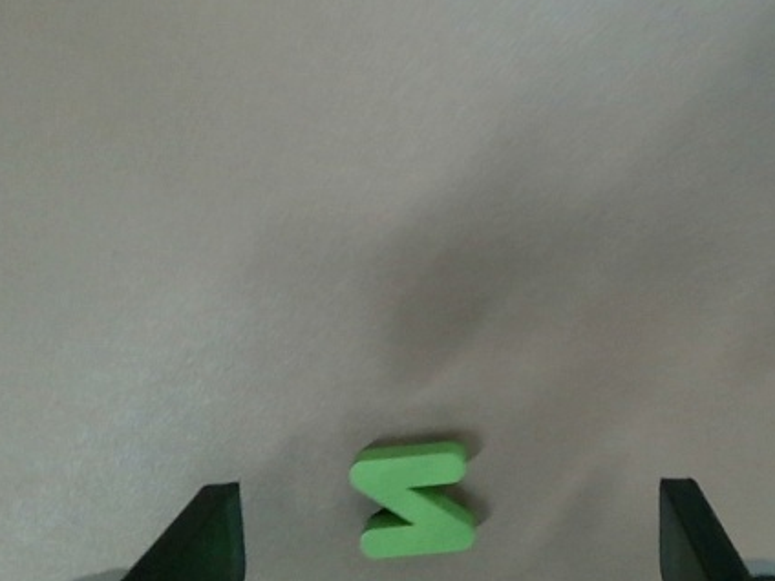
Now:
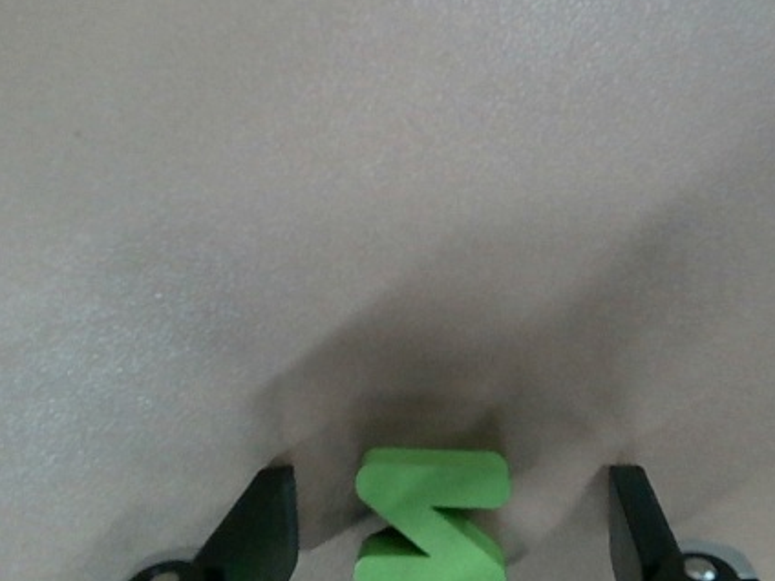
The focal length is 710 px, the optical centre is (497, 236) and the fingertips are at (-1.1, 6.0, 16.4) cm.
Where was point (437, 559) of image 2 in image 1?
[419, 527]
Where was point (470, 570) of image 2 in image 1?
[445, 532]
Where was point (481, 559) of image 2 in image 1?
[453, 523]
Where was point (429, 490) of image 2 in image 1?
[405, 475]
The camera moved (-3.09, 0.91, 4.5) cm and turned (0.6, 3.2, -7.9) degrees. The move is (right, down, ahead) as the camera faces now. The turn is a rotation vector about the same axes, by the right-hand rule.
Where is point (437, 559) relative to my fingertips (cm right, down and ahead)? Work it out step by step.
Same point in image 1: (419, 527)
Lens distortion: small
Without the rotation = (419, 527) rotated by (-0.6, -3.2, 7.9) degrees = (338, 522)
Parallax in x = 338 − 437 = -99 px
Pixels from centre = 338 − 497 = -159 px
Depth = (focal length × move right − pixels from centre × move ahead) ÷ parallax = (710 × (-3.09) − (-159) × 4.5) ÷ (-99) = (-2193.9 − (-715.5)) ÷ (-99) = -1478.4 ÷ (-99) = 14.9 cm
Right of the camera = (x − centre x) × depth ÷ focal length = (437 − 497) × 14.9 ÷ 710 = -1.3 cm
Down from the camera = (y − centre y) × depth ÷ focal length = (559 − 236) × 14.9 ÷ 710 = 6.8 cm
From the fingertips = (right, down, depth) − fingertips = (-1.3, 6.8, 14.9) − (-1.1, 6.0, 16.4) = (-0.2, 0.8, -1.5) cm
If I closed now, would that point be between the fingertips? yes
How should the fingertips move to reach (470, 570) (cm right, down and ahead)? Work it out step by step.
Same point in image 1: (445, 532)
Lens distortion: small
Without the rotation = (445, 532) rotated by (-0.6, -3.2, 7.9) degrees = (363, 530)
Parallax in x = 363 − 470 = -107 px
Pixels from centre = 363 − 497 = -134 px
Depth = (focal length × move right − pixels from centre × move ahead) ÷ parallax = (710 × (-3.09) − (-134) × 4.5) ÷ (-107) = (-2193.9 − (-603)) ÷ (-107) = -1590.9 ÷ (-107) = 14.9 cm
Right of the camera = (x − centre x) × depth ÷ focal length = (470 − 497) × 14.9 ÷ 710 = -0.6 cm
Down from the camera = (y − centre y) × depth ÷ focal length = (570 − 236) × 14.9 ÷ 710 = 7.0 cm
From the fingertips = (right, down, depth) − fingertips = (-0.6, 7.0, 14.9) − (-1.1, 6.0, 16.4) = (0.5, 1.0, -1.5) cm
If I closed now, would that point be between the fingertips? yes
